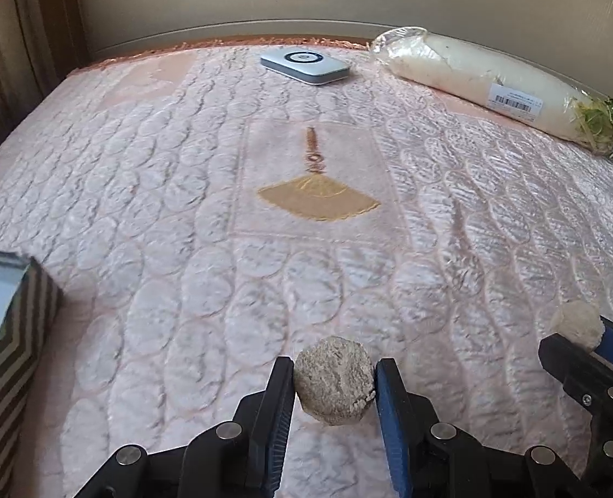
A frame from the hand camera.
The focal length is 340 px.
Find the depth of pixel x=394, y=252.
A) 188 millimetres B) 311 millimetres
Answer: A)
Tell me how far into the scene pixel x=482, y=28 sits, measured from the camera.
A) 3643 millimetres B) 533 millimetres C) 1920 millimetres D) 1012 millimetres
Answer: B)
Would pixel x=268, y=446 be farther from the viewpoint than pixel x=520, y=165?
A) No B) Yes
Answer: A)
